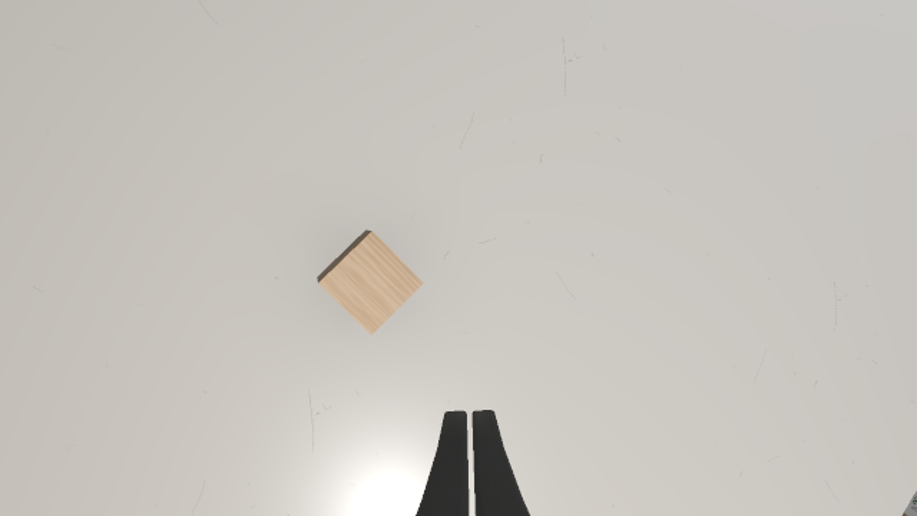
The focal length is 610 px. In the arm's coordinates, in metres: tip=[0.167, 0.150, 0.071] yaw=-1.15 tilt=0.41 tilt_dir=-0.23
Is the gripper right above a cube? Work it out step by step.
Cube: at (368, 281)
Going straight down, the gripper lands at: (389, 325)
Error right in the picture ≈ -0.009 m
Error up in the picture ≈ 0.021 m
Picture right, in the arm's axes = (cos(yaw), sin(yaw)) = (cos(-1.15), sin(-1.15)) = (0.408, -0.913)
Picture up, in the arm's axes = (-sin(yaw), cos(yaw)) = (0.913, 0.408)
Move = error right * picture right + error up * picture up = -0.009 * (0.408, -0.913) + 0.021 * (0.913, 0.408) = (0.016, 0.017) m
Target = tip + move = (0.167, 0.150) + (0.016, 0.017) = (0.183, 0.167) m
Length of the move = sqrt(0.016^2 + 0.017^2) = 0.023 m
Lined up (within 0.02 m)? 0.023 >= 0.02, so no
